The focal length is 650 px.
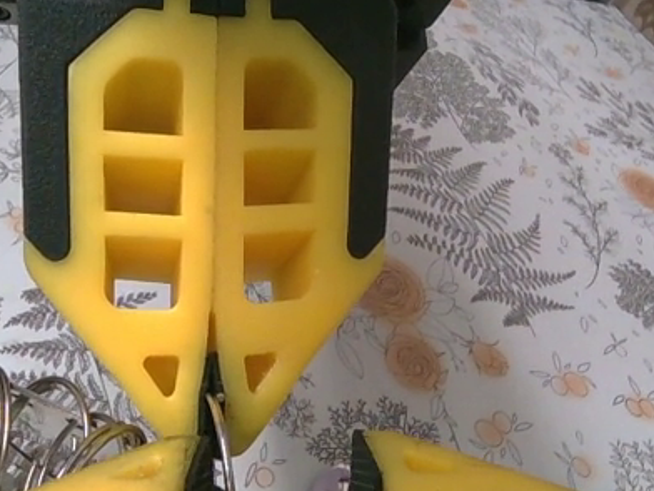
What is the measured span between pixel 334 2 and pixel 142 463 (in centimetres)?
6.8

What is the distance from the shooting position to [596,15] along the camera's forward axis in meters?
0.65

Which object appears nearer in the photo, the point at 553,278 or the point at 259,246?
the point at 259,246

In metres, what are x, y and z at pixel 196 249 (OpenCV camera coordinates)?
(-0.018, 0.001, 0.090)

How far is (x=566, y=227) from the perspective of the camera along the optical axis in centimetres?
40.2

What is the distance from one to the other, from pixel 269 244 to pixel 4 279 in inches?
8.03

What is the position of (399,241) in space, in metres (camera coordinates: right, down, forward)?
(0.038, -0.002, 0.348)

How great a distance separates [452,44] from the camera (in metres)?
0.52

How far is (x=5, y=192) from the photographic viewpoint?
0.945ft

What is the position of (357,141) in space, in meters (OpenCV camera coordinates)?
(0.004, -0.015, 0.097)

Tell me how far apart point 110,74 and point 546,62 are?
521 millimetres

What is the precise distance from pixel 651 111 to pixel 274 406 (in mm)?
537

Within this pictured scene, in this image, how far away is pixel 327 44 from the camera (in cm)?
9.4

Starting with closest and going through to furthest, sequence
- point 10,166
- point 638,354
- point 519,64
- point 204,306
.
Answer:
point 204,306 < point 10,166 < point 638,354 < point 519,64

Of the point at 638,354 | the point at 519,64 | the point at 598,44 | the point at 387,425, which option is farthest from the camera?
the point at 598,44

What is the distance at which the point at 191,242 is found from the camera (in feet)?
0.30

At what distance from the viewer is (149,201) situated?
0.324ft

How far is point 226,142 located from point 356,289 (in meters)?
0.03

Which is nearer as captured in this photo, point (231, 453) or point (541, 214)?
point (231, 453)

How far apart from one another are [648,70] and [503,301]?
37.0 centimetres

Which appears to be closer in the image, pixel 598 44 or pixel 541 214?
pixel 541 214

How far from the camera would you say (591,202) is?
428mm

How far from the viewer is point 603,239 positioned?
40.5 centimetres
